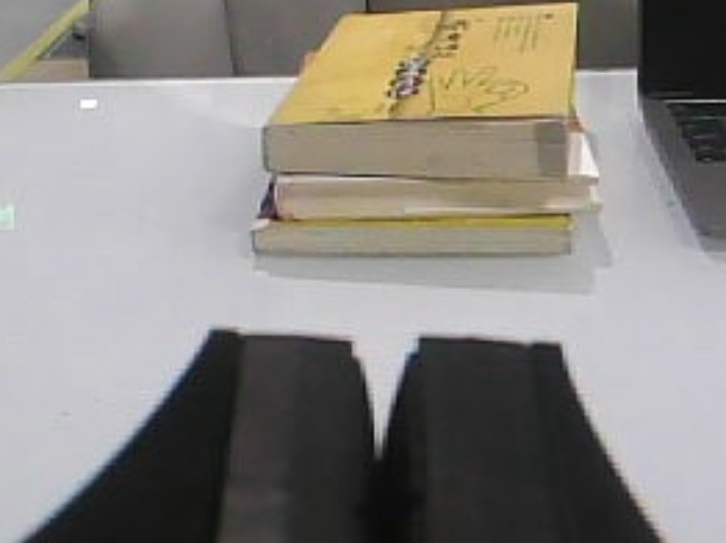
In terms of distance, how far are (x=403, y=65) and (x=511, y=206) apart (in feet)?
0.388

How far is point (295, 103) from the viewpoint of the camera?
669 mm

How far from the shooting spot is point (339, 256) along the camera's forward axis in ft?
2.132

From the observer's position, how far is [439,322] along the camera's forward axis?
585 millimetres

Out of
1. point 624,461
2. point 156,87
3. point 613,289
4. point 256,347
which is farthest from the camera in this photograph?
point 156,87

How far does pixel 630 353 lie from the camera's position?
0.554m

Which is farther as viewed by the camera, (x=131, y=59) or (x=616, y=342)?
(x=131, y=59)

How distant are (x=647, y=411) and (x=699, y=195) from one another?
198 mm

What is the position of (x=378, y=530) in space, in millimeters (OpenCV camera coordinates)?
(1, 17, 93)

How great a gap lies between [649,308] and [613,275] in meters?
0.034

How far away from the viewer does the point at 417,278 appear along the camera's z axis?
24.61 inches

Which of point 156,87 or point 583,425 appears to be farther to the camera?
point 156,87

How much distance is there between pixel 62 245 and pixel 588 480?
1.986ft

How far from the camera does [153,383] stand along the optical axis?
550 mm

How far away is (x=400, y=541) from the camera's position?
0.091 metres

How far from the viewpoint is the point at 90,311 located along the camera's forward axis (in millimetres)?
611

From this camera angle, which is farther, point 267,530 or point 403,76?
point 403,76

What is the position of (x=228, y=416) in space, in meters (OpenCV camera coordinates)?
(-0.010, 0.011, 0.103)

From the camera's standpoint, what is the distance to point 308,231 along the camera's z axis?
2.125 ft

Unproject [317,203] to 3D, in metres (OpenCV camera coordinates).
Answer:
(-0.022, -0.032, 0.647)

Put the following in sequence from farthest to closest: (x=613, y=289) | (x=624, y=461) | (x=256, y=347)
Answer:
(x=613, y=289), (x=624, y=461), (x=256, y=347)

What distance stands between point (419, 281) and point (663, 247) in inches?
4.73

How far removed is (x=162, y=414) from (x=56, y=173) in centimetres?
68.9
